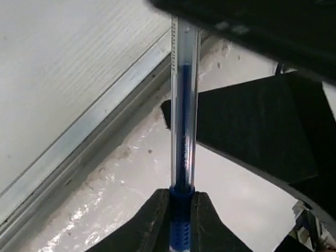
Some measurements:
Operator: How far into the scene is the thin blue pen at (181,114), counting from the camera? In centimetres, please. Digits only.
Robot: 12.4
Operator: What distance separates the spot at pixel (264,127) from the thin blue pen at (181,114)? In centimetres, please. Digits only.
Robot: 5.3
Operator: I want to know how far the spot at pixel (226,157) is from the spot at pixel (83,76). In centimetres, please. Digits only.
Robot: 14.5
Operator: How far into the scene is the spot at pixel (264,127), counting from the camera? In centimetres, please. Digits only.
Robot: 16.0
